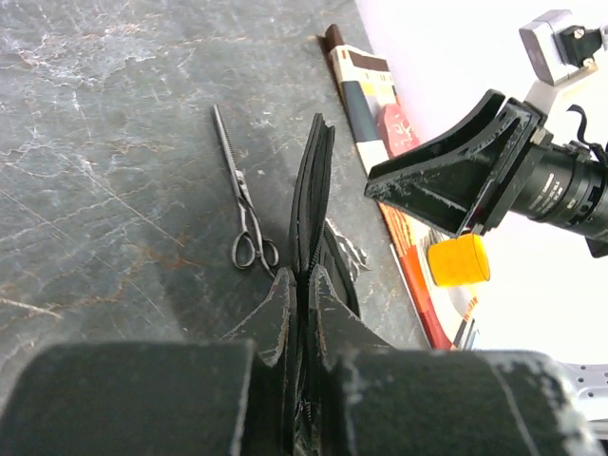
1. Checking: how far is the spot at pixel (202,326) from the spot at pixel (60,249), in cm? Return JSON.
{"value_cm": 10.2}
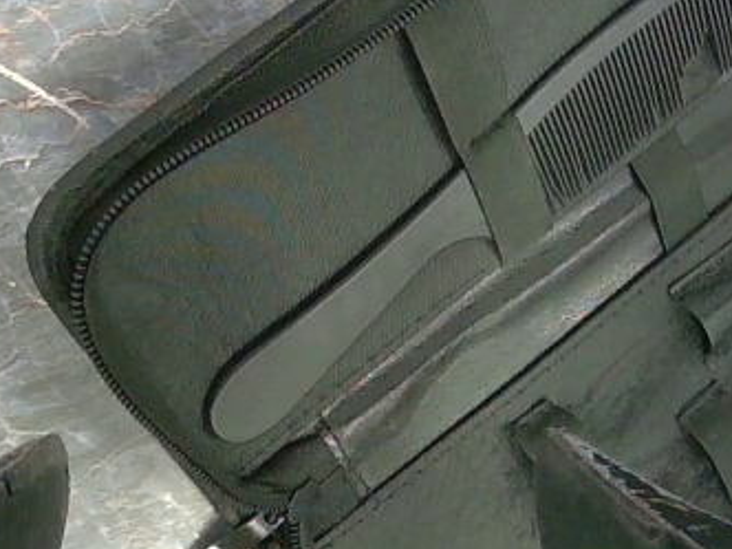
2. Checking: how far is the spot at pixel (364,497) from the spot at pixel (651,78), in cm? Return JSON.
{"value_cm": 13.7}
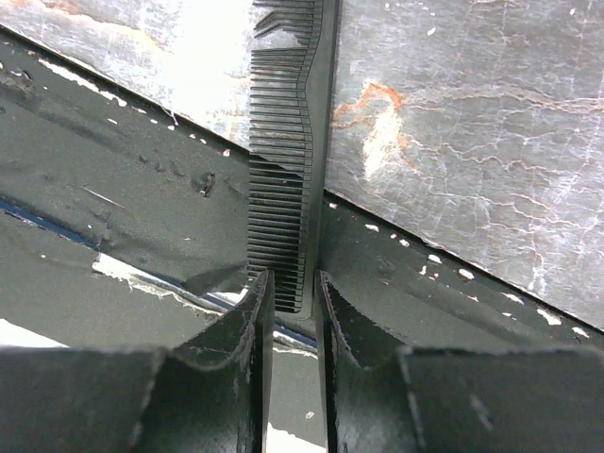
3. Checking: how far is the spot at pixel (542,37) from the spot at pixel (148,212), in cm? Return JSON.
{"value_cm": 15.2}
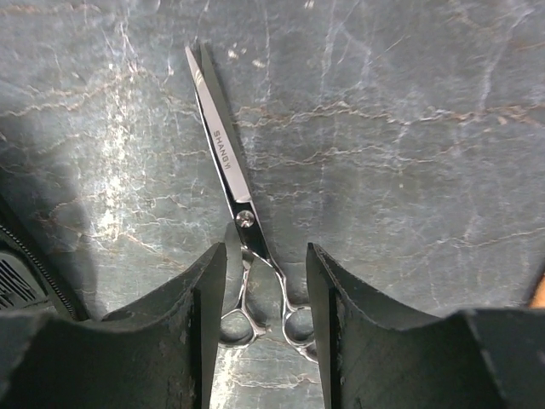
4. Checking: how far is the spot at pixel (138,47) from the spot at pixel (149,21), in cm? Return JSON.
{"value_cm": 1.0}
